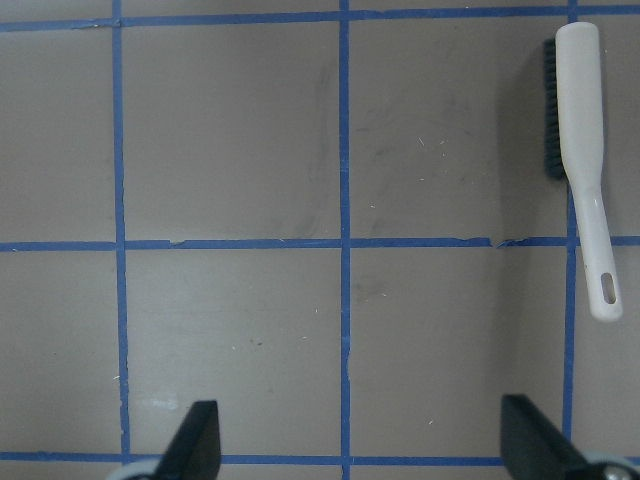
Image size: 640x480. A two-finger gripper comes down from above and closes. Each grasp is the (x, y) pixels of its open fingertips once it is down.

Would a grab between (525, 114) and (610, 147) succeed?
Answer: Yes

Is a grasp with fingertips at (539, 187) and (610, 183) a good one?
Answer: Yes

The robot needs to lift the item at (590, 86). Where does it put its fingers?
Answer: [[534, 165], [607, 161]]

